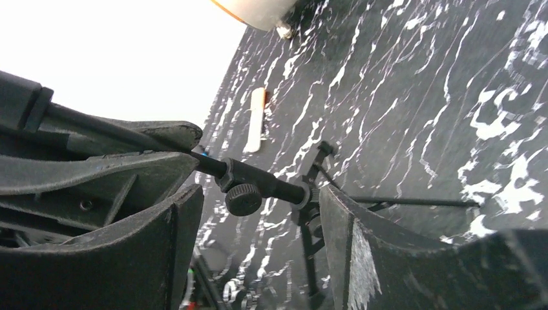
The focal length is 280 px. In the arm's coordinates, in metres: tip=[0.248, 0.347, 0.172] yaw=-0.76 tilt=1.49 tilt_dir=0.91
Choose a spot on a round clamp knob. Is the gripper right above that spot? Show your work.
Round clamp knob: at (244, 197)
Where the gripper would land: (402, 242)
Error right in the image: about -0.017 m
Error up in the image: about 0.002 m
Image right, in the arm's axes = (cos(yaw), sin(yaw)) = (cos(-0.76), sin(-0.76)) = (0.725, -0.689)
Image up, in the arm's axes = (-sin(yaw), cos(yaw)) = (0.689, 0.725)
Move = error right * image right + error up * image up = -0.017 * (0.725, -0.689) + 0.002 * (0.689, 0.725) = (-0.011, 0.013) m
New position = tip + move = (0.248, 0.347) + (-0.011, 0.013) = (0.237, 0.360) m
Length of the move = sqrt((-0.011)^2 + 0.013^2) = 0.017 m
Lined up (within 0.02 m)? 0.017 < 0.02, so yes
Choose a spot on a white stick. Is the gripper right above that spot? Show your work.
White stick: at (252, 148)
Where the gripper would land: (402, 242)
Error right in the image: about -0.199 m
Error up in the image: about 0.195 m
Image right, in the arm's axes = (cos(yaw), sin(yaw)) = (cos(-0.76), sin(-0.76)) = (0.725, -0.689)
Image up, in the arm's axes = (-sin(yaw), cos(yaw)) = (0.689, 0.725)
Move = error right * image right + error up * image up = -0.199 * (0.725, -0.689) + 0.195 * (0.689, 0.725) = (-0.010, 0.278) m
New position = tip + move = (0.248, 0.347) + (-0.010, 0.278) = (0.238, 0.625) m
Length of the move = sqrt((-0.010)^2 + 0.278^2) = 0.278 m
Lined up (within 0.02 m)? 0.278 >= 0.02, so no
